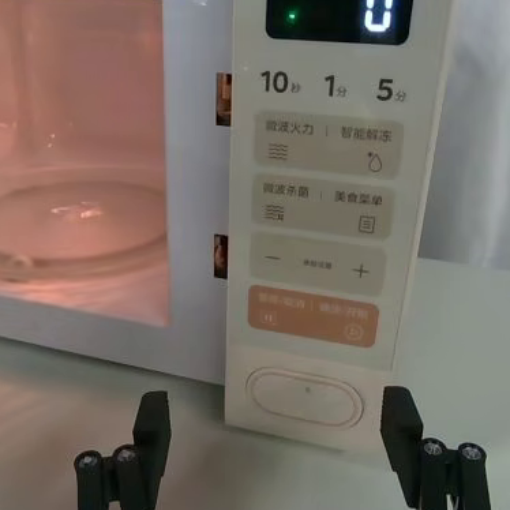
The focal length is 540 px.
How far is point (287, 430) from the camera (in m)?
0.273
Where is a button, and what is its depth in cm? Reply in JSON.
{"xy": [303, 397], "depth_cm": 26.2}
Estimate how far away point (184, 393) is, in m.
0.324
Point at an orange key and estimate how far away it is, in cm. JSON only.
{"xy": [312, 318], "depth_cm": 24.4}
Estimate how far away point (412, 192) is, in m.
0.212
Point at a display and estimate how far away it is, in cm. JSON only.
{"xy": [340, 8], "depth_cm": 19.5}
